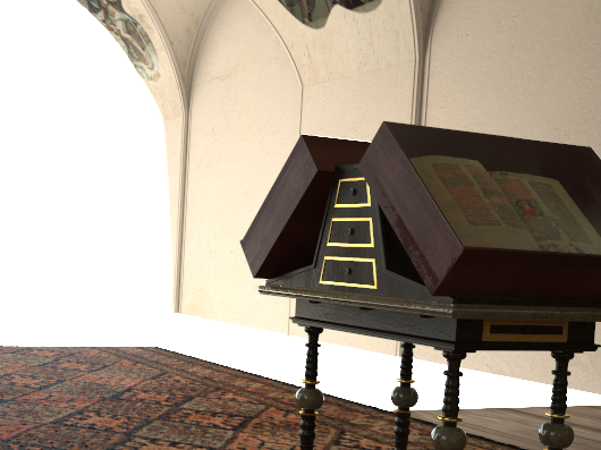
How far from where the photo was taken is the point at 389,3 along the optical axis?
48.2ft

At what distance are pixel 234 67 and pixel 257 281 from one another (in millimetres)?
4299

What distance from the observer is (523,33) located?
1296cm

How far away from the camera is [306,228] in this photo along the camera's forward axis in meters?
5.29

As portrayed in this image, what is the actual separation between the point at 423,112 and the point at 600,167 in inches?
377

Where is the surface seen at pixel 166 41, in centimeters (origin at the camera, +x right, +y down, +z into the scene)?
(-273, -371, 2060)

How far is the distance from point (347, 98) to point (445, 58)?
2.21 m

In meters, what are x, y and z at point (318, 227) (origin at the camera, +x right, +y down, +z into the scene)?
(0.09, 0.01, 5.31)

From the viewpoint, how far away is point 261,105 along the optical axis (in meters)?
18.6

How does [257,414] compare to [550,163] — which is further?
[257,414]

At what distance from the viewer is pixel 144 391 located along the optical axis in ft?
30.0

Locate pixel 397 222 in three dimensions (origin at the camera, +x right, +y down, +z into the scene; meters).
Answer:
(0.41, -0.01, 4.39)

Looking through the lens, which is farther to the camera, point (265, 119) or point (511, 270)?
point (265, 119)

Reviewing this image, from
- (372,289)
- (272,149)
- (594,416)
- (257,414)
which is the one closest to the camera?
(372,289)

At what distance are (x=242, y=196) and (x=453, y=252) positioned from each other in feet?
49.5

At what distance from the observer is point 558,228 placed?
444 cm

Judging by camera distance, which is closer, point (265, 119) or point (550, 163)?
point (550, 163)

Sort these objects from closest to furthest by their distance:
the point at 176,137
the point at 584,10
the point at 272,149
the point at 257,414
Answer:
the point at 257,414 < the point at 584,10 < the point at 272,149 < the point at 176,137

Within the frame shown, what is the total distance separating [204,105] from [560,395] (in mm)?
16577

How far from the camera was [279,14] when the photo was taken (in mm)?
16947

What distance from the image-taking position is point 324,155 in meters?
5.09

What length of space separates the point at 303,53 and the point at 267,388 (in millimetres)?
8267

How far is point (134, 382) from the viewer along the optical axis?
973 centimetres
